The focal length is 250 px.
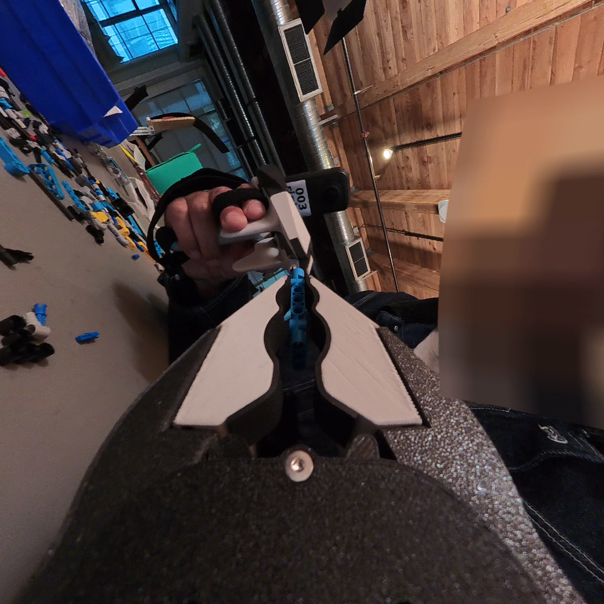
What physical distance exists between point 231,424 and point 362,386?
0.037m

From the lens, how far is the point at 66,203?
26.6 centimetres

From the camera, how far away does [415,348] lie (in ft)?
1.110

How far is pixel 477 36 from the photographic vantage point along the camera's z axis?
1766mm

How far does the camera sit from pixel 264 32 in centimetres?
298.3

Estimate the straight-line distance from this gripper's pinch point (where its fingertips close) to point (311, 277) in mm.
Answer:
24

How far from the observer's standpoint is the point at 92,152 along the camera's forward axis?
19.06 inches

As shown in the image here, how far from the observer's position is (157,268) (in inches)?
17.56

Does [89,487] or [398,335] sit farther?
[398,335]

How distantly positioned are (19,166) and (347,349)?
11.87 inches

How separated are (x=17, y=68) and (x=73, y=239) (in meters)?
0.278

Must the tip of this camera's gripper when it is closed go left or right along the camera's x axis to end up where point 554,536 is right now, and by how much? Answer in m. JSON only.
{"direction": "right", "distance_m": 0.177}

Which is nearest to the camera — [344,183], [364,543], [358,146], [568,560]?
[364,543]

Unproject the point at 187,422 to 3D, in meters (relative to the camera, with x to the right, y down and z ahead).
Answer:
(-0.029, 0.030, 0.064)

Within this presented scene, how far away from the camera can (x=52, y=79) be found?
1.069ft

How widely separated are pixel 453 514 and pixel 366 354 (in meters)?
0.044

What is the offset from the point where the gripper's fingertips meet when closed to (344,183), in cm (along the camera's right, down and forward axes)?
(4.5, -11.2, 11.9)

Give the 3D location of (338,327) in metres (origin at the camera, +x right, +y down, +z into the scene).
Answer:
(0.014, 0.010, 0.095)

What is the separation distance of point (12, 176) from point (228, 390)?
281mm

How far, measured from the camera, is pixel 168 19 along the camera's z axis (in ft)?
15.661

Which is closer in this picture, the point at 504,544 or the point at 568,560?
the point at 504,544

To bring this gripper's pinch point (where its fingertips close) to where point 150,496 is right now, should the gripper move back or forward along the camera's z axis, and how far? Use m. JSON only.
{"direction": "back", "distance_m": 0.106}

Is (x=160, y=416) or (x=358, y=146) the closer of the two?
(x=160, y=416)

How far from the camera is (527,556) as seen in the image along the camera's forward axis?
1.70 inches

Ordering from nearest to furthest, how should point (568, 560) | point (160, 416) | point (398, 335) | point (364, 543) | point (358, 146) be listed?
point (364, 543) → point (160, 416) → point (568, 560) → point (398, 335) → point (358, 146)

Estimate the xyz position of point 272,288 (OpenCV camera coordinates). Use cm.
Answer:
(-1.4, -0.6, 11.9)

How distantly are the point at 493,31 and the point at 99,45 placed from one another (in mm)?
6358
